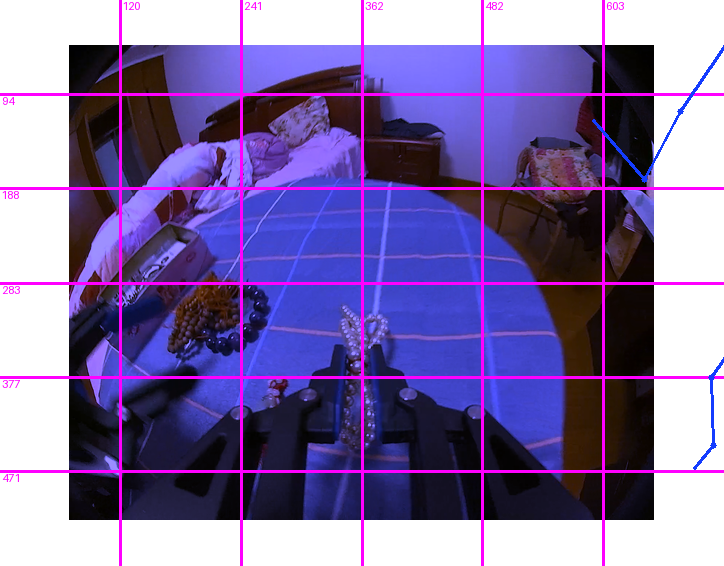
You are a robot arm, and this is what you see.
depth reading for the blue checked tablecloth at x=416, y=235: 0.242 metres
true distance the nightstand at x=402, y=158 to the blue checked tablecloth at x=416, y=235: 1.351 metres
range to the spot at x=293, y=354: 0.172 metres
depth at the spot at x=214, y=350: 0.181 metres
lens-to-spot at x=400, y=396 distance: 0.074 metres
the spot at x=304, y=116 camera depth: 1.183 metres
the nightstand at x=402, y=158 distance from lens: 1.271 metres
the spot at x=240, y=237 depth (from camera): 0.297 metres
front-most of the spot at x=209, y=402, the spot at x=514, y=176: the spot at x=209, y=402
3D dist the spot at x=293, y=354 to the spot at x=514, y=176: 2.085 metres
